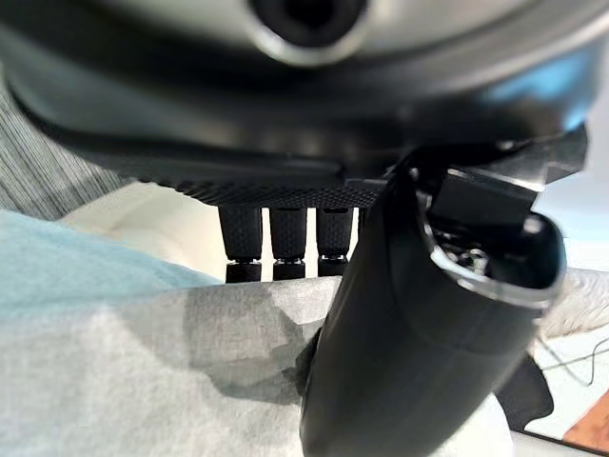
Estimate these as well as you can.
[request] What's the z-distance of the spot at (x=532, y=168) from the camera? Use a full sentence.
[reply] The spot at (x=532, y=168) appears at a camera distance of 63 millimetres.
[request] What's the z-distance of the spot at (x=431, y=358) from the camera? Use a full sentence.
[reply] The spot at (x=431, y=358) appears at a camera distance of 67 millimetres.
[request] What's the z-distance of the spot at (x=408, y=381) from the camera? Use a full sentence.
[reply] The spot at (x=408, y=381) appears at a camera distance of 72 millimetres.
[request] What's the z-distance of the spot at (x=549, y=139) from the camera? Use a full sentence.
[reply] The spot at (x=549, y=139) appears at a camera distance of 65 millimetres.
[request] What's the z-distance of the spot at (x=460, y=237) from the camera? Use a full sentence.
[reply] The spot at (x=460, y=237) appears at a camera distance of 69 millimetres.
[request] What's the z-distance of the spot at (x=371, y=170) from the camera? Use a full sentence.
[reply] The spot at (x=371, y=170) appears at a camera distance of 69 millimetres.
